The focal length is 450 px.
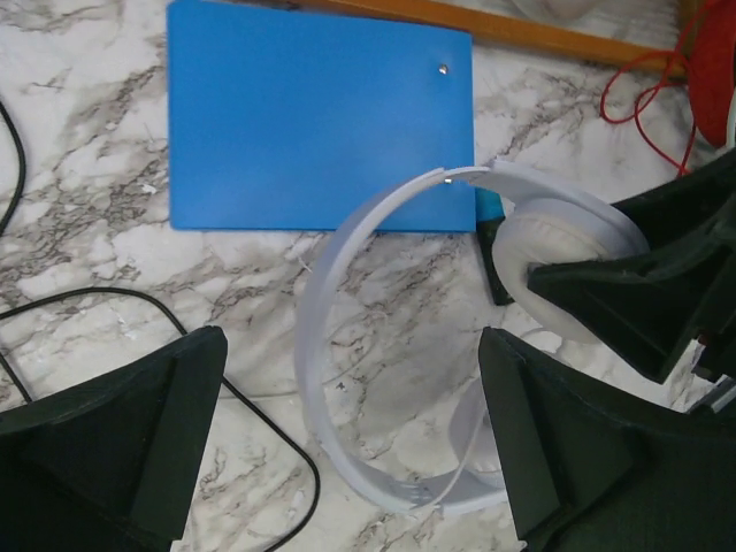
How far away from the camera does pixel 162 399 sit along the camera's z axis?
0.106 meters

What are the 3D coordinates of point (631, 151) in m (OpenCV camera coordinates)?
(0.256, -0.129, 0.440)

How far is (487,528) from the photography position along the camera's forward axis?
14.97 inches

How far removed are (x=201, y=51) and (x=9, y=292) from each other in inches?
8.01

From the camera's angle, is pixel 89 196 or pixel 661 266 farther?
pixel 89 196

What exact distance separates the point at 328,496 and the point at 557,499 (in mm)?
285

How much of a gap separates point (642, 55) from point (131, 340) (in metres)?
0.493

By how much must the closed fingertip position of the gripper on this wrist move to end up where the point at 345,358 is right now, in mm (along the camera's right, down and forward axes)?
(-13, 40, 197)

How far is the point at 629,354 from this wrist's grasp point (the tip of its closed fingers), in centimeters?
15.0

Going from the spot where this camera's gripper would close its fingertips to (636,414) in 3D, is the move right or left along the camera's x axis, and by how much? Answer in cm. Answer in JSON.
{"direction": "right", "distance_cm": 5.3}

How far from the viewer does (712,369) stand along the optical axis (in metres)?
0.191

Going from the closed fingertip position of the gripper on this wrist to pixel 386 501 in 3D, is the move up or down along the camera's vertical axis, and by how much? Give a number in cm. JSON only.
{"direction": "down", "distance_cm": 10.1}

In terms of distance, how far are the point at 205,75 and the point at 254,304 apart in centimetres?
16.5

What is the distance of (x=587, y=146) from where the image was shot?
1.389ft

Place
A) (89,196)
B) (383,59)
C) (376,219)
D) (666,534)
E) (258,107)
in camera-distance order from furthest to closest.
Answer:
1. (383,59)
2. (258,107)
3. (89,196)
4. (376,219)
5. (666,534)

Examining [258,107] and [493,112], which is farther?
[493,112]

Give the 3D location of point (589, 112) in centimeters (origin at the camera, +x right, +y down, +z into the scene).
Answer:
(20.7, -16.1, 42.5)

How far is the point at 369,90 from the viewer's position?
34.2cm

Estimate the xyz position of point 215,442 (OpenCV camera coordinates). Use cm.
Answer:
(-11.0, 11.3, 31.5)

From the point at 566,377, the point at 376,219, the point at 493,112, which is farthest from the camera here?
the point at 493,112

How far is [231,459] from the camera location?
12.52 inches

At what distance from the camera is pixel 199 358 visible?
0.128 metres

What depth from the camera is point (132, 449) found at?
0.093m

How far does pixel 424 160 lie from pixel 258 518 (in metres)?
0.294

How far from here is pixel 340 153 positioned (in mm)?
337

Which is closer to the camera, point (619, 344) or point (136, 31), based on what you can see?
point (619, 344)

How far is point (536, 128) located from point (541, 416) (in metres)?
0.368
